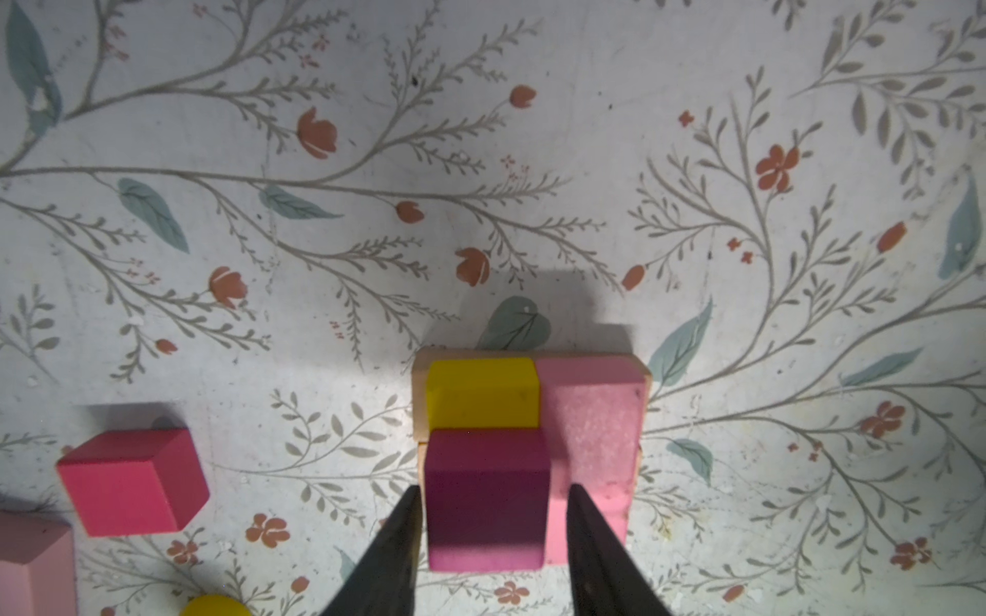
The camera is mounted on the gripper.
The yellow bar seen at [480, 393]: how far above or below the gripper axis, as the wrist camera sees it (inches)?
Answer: 1 up
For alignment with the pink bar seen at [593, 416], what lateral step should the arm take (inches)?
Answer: 1 to the right
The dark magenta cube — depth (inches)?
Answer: 3
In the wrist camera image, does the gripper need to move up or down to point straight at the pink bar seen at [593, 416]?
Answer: up
